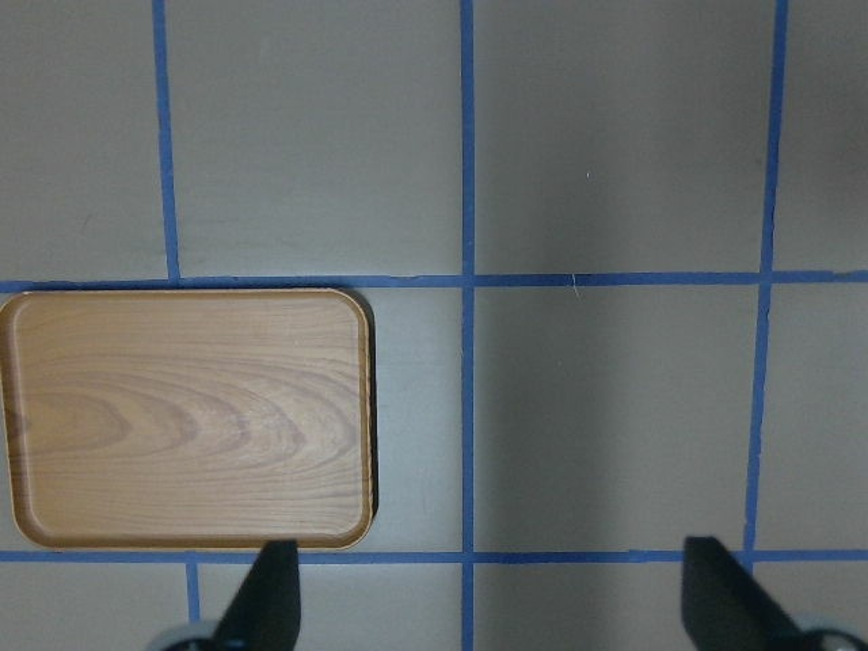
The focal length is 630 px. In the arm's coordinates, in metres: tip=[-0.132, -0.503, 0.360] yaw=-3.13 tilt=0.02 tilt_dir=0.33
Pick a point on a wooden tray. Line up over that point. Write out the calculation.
Wooden tray: at (179, 419)
Spot straight below the gripper: (463, 346)
Offset right in the image ~ -0.242 m
Offset up in the image ~ -0.059 m
Image right, in the arm's axes = (cos(yaw), sin(yaw)) = (cos(-3.13), sin(-3.13)) = (-1.000, -0.012)
Image up, in the arm's axes = (-sin(yaw), cos(yaw)) = (0.012, -1.000)
Move = offset right * image right + offset up * image up = -0.242 * (-1.000, -0.012) + (-0.059) * (0.012, -1.000) = (0.241, 0.062) m
Goal = tip + move = (-0.132, -0.503) + (0.241, 0.062) = (0.109, -0.441) m
Distance to move = sqrt(0.241**2 + 0.062**2) = 0.249 m
Lined up before the move (within 0.02 m)? 0.249 >= 0.02, so no
